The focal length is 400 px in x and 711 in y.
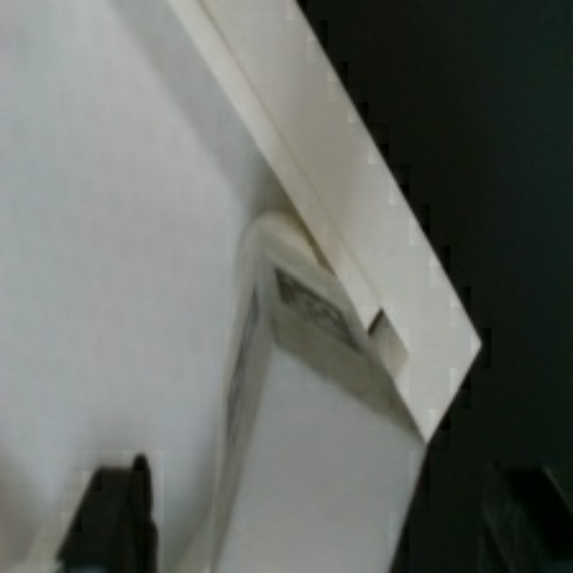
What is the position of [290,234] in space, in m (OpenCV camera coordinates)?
(0.000, -0.010, 0.150)

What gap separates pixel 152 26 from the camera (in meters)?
0.151

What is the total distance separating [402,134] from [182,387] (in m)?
0.110

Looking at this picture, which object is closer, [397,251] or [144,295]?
[397,251]

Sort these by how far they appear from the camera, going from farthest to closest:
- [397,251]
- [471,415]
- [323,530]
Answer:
1. [471,415]
2. [397,251]
3. [323,530]

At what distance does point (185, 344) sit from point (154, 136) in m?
0.049

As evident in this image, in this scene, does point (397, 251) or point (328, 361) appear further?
point (397, 251)

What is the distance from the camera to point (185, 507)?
179 mm

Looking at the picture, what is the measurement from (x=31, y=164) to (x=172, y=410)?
0.248ft

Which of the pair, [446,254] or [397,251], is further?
[446,254]

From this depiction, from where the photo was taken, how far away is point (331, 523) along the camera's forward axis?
7.4cm

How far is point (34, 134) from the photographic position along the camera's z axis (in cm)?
15.2

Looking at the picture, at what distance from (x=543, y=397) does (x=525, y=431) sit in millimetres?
12

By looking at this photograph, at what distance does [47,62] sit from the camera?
14.9 cm

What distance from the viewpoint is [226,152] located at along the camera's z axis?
0.160 m

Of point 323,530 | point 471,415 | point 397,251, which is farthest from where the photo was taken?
point 471,415

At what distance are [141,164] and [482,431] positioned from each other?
0.165 m

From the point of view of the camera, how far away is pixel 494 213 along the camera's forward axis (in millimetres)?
176

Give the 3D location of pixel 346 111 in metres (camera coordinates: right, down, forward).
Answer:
(0.019, -0.032, 0.135)

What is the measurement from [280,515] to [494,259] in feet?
0.471

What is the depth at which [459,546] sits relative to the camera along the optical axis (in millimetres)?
199

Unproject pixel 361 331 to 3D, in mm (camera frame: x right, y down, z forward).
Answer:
(19, 7, 107)

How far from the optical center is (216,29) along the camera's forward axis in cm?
12.8
